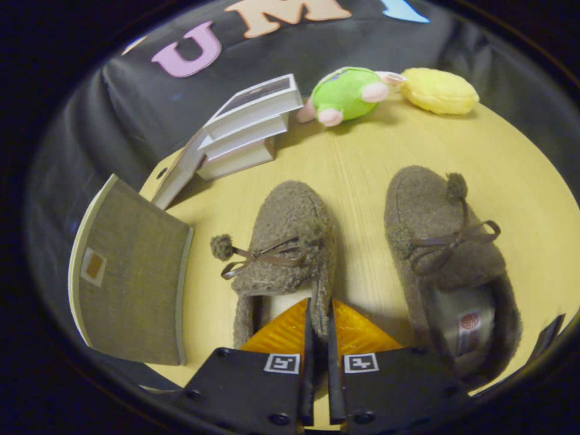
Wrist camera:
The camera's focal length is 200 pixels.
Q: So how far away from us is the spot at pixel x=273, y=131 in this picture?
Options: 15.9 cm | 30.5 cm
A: 30.5 cm
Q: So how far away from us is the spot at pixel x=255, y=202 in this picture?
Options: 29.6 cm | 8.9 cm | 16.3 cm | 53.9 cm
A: 29.6 cm
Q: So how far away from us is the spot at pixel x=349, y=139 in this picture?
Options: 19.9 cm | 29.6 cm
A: 29.6 cm
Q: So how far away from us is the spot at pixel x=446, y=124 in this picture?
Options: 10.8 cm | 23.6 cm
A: 23.6 cm
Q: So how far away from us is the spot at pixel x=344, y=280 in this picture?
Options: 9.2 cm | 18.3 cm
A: 18.3 cm
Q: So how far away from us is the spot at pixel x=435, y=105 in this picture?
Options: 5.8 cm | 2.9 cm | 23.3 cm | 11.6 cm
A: 23.3 cm
